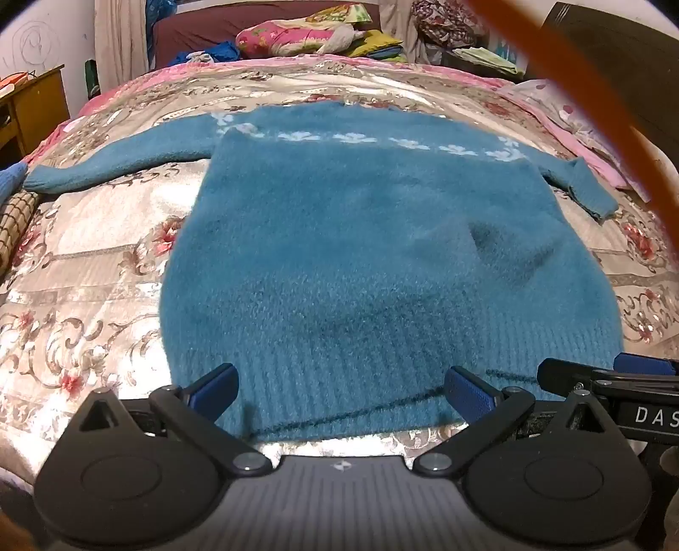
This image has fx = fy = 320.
How far do you reckon the point at 164,76 is from the point at 343,179?
A. 1916 millimeters
B. 1110 millimeters
Answer: B
In terms of distance to the camera, which is greater: the point at 165,296 or the point at 579,400?
A. the point at 165,296
B. the point at 579,400
Answer: A
distance camera the point at 244,171
A. 284 millimeters
B. 424 millimeters
Answer: A
Estimate how far the point at 579,400 lies from the point at 244,171 in the physical scene.
A. 196 millimeters
B. 310 millimeters
C. 124 millimeters
Answer: B
Would the point at 335,238 be more than 500 millimeters from the camera in this shot?
A. Yes
B. No
Answer: B
the point at 343,179 or the point at 85,371 nearer to camera
A. the point at 343,179
B. the point at 85,371
Answer: B
What's the depth of the point at 164,76 in this frame?
A. 1448 millimeters
B. 836 millimeters
Answer: B
